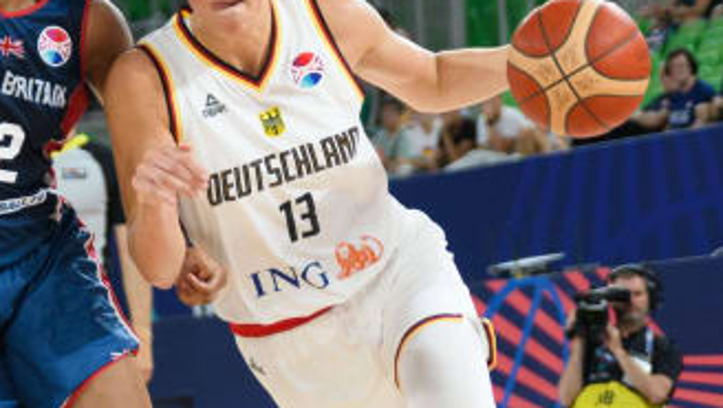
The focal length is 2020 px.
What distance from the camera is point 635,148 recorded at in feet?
37.9

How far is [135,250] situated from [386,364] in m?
0.63

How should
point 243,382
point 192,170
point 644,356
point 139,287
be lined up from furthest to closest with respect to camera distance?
point 243,382
point 644,356
point 139,287
point 192,170

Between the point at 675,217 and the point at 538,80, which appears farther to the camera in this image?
the point at 675,217

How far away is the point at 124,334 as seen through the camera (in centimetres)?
451

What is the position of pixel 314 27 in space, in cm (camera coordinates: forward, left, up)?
(479, 11, 42)

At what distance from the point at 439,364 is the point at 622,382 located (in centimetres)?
548

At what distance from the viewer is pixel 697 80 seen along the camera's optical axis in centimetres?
1217

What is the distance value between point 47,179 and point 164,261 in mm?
387

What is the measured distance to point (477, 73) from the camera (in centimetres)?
479

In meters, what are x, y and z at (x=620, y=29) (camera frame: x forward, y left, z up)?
(4.77, -0.60, 0.41)

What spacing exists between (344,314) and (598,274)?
5933 mm

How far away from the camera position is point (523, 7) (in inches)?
684

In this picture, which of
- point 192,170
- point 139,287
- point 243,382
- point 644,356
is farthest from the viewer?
point 243,382

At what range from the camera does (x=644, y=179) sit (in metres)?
11.5

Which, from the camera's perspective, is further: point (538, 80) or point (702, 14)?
point (702, 14)

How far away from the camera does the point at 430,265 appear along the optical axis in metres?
4.66

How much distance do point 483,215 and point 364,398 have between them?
25.2 ft

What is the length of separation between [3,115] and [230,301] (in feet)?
2.30

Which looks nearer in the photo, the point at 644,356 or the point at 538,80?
the point at 538,80

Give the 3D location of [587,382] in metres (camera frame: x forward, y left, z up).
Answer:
(9.83, -1.09, -0.86)

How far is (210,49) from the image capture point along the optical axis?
4.69 metres

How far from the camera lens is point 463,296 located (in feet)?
15.3
